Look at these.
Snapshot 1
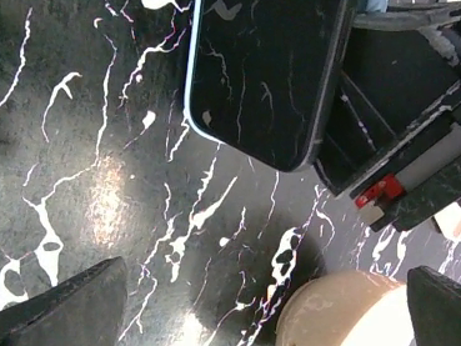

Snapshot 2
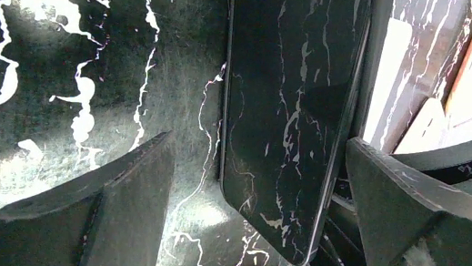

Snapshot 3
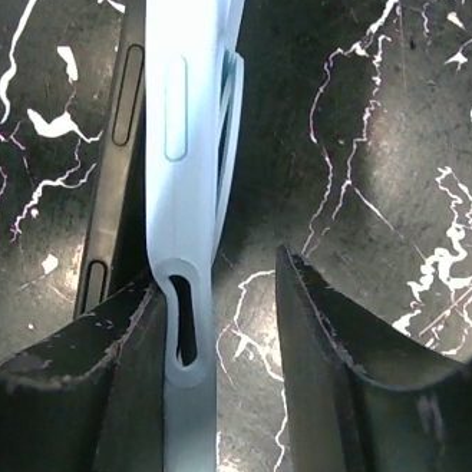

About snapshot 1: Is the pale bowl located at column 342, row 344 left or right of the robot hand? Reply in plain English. It's right for the pale bowl located at column 342, row 344.
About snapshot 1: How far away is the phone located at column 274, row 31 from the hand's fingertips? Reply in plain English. My estimate: 8.4 cm.
